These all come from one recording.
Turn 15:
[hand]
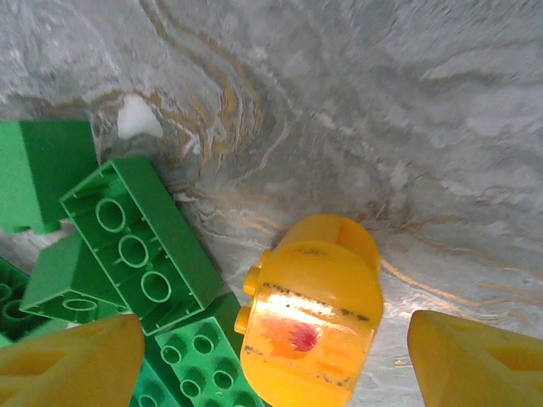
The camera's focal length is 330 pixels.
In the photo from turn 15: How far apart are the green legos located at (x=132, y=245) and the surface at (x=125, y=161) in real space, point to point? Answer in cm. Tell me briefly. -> About 3.3 cm apart.
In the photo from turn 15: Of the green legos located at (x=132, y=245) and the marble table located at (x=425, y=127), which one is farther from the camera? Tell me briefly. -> The green legos.
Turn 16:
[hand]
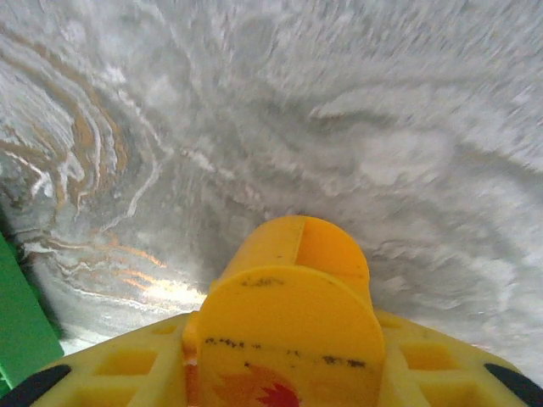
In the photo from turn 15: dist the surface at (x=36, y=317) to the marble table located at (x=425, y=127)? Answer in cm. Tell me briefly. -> Around 20.0 cm, point to point.
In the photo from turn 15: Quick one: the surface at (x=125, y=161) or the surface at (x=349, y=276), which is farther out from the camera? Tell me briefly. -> The surface at (x=125, y=161) is more distant.
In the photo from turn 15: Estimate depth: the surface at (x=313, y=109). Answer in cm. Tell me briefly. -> Its depth is about 11.7 cm.
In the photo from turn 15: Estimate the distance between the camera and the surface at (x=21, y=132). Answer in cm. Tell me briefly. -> Its depth is about 11.3 cm.
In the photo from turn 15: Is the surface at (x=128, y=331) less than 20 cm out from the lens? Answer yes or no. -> Yes.
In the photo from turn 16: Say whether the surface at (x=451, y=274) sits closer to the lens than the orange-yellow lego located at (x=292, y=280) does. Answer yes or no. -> No.
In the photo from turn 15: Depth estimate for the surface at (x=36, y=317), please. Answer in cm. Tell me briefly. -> Around 16.9 cm.
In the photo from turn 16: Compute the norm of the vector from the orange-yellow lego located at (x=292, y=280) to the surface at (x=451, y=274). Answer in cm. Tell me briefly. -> It comes to 6.1 cm.
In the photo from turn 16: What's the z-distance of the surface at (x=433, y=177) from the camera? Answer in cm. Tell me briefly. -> Roughly 9.0 cm from the viewpoint.
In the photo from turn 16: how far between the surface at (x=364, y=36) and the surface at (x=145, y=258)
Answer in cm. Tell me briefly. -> Straight line: 9.1 cm.
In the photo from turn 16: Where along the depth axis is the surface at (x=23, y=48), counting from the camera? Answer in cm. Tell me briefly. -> The camera is 9.3 cm from the surface at (x=23, y=48).
